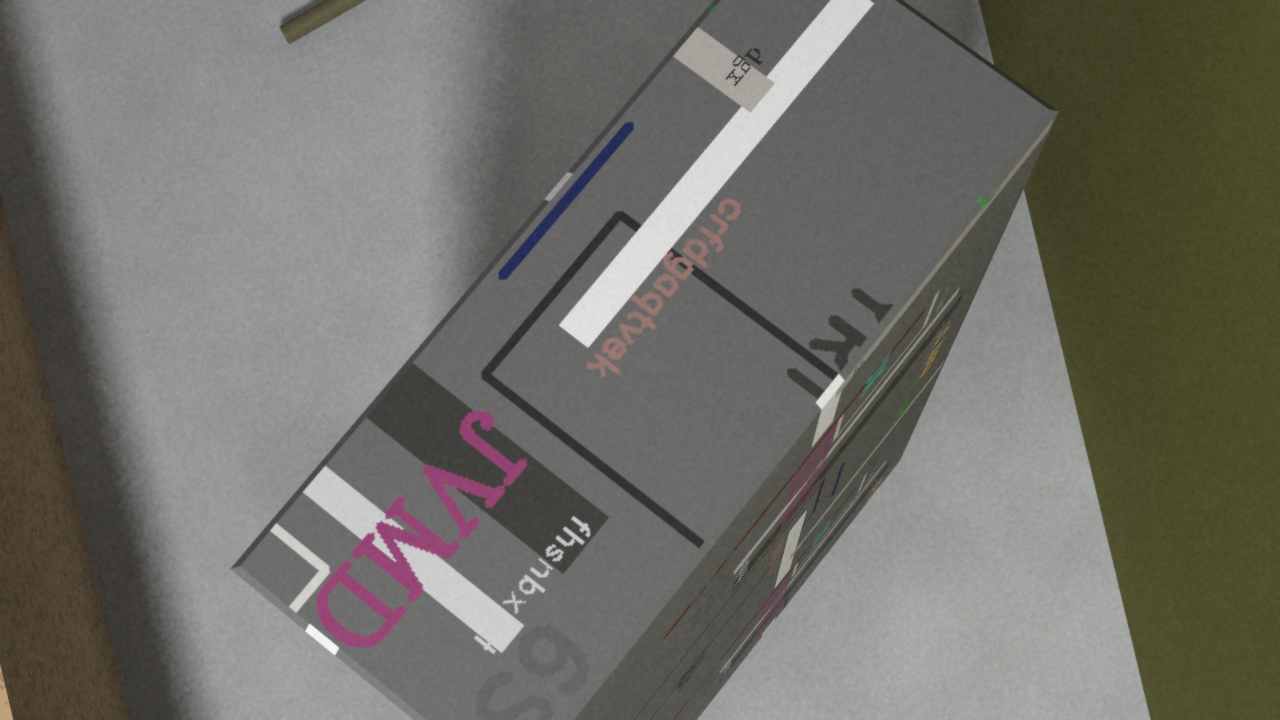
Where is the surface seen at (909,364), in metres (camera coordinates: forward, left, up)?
(0.271, -0.034, -0.001)

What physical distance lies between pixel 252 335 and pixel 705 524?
0.201 metres

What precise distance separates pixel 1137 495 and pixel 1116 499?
15 millimetres

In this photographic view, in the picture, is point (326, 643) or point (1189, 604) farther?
point (1189, 604)

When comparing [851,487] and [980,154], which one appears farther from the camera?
[851,487]

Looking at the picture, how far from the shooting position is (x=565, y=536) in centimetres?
21.3

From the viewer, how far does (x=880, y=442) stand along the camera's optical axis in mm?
317

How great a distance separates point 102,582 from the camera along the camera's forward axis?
386 millimetres

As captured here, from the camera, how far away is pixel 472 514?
8.41 inches

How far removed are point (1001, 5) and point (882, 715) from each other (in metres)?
0.130

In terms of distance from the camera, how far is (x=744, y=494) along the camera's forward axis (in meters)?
0.214

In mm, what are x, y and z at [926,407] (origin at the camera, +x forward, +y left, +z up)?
(391, -52, -9)

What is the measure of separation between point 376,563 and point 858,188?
0.062m

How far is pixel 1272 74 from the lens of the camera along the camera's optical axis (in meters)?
0.256

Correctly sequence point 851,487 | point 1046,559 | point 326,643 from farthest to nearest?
point 1046,559 → point 851,487 → point 326,643

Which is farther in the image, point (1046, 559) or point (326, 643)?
point (1046, 559)

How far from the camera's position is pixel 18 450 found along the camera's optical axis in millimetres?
357

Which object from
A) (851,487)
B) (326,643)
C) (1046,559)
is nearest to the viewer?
(326,643)

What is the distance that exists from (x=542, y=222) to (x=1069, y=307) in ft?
0.597

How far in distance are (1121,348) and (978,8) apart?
90mm

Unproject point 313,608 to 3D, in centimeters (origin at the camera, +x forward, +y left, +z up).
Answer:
(21.1, 3.2, -2.4)

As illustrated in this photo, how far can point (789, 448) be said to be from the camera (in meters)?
0.215

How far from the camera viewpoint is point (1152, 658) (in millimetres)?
367
